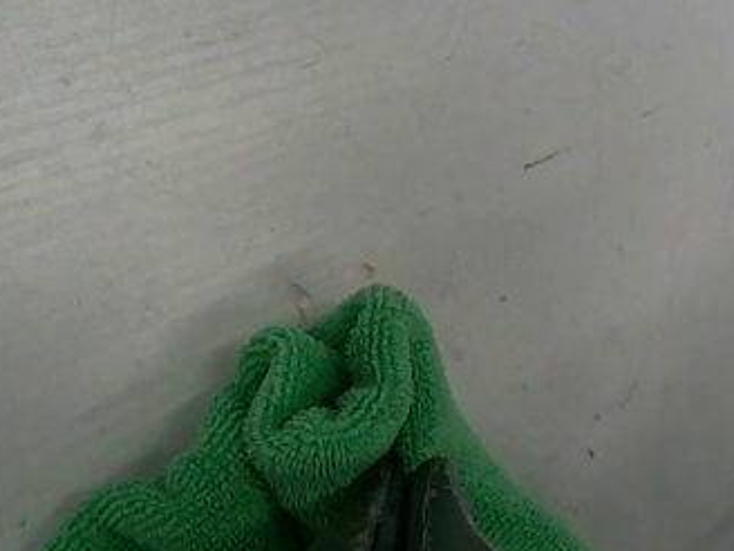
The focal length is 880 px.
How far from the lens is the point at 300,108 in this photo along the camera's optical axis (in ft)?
0.547

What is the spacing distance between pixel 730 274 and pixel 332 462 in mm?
132

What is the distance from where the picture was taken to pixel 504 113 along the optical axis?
0.186m

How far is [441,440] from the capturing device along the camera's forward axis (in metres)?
0.147

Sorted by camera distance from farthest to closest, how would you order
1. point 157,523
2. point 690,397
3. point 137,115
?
point 690,397 → point 137,115 → point 157,523

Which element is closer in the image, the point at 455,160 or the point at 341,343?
the point at 341,343

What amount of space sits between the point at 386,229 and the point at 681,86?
0.089 m

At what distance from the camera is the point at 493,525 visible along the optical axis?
15.4 cm

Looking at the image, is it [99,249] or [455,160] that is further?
[455,160]

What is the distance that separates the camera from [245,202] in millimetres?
162

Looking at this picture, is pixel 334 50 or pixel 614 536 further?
pixel 614 536

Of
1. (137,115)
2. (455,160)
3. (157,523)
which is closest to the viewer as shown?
(157,523)

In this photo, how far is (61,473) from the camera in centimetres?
14.7

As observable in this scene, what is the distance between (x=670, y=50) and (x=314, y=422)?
0.134m

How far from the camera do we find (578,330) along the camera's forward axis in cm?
19.2

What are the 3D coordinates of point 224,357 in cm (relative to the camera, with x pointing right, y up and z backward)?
(-2.5, -1.5, -15.9)

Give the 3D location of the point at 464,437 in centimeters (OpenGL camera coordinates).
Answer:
(1.8, -3.0, -15.7)

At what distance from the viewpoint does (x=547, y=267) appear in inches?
7.45

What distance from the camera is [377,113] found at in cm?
17.3

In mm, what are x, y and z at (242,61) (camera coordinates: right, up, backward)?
(-22, 38, -163)

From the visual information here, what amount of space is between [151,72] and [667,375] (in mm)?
132

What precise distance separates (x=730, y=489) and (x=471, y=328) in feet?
0.291
